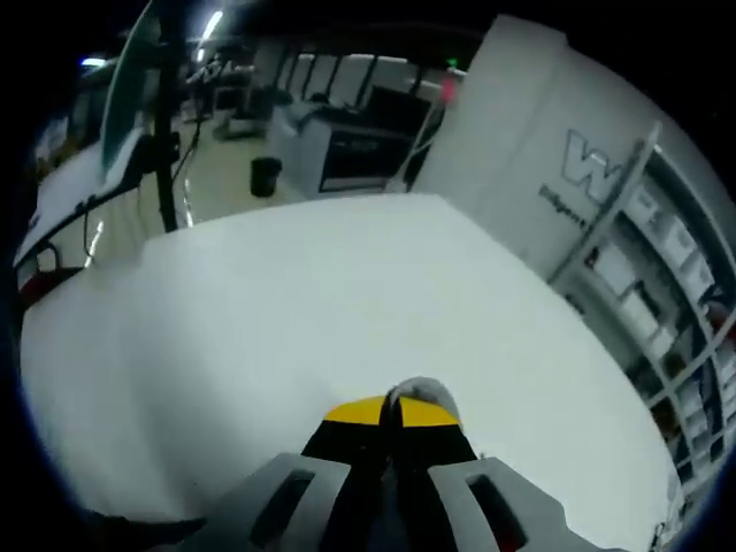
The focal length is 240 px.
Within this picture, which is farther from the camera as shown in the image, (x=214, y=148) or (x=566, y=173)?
(x=214, y=148)

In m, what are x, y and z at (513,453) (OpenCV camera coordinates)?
(0.165, 0.208, 0.221)

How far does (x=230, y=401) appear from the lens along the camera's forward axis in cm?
17.7

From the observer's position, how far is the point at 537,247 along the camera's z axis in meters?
2.00

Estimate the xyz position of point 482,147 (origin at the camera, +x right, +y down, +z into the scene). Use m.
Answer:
(1.008, -1.413, 2.002)

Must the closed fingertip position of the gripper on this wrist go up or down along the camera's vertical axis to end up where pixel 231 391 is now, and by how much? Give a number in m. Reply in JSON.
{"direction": "down", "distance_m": 0.042}

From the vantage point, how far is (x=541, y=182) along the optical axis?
1.74 metres

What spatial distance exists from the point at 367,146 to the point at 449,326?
6.761 ft

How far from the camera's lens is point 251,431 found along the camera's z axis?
16.7 centimetres

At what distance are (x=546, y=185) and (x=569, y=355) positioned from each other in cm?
201.8

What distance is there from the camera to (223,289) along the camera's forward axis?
25.8 cm

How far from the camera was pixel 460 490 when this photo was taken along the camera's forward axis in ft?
0.16

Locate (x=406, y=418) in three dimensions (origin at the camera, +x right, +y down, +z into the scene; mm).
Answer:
(10, 52, 87)

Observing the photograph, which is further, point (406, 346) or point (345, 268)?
point (345, 268)

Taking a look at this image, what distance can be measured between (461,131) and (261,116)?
3.09m

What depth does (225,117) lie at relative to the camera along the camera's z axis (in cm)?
266.8

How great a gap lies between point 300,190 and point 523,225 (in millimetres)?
2146

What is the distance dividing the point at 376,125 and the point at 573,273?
90.16 inches

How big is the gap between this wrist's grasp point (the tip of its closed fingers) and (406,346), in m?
0.17

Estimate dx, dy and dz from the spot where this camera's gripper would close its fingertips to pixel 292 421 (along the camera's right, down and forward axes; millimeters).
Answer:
(-93, 67, 61)

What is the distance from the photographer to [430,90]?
2335 millimetres

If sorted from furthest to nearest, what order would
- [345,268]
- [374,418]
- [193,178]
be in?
[193,178], [345,268], [374,418]

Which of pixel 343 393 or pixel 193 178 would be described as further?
pixel 193 178

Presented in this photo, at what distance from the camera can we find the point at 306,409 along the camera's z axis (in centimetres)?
20.2

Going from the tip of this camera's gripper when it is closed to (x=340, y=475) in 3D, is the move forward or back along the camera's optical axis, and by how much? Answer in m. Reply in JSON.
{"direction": "back", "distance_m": 0.074}

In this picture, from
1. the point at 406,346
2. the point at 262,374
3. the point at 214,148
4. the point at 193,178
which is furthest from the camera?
the point at 214,148

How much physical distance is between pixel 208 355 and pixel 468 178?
2607 mm
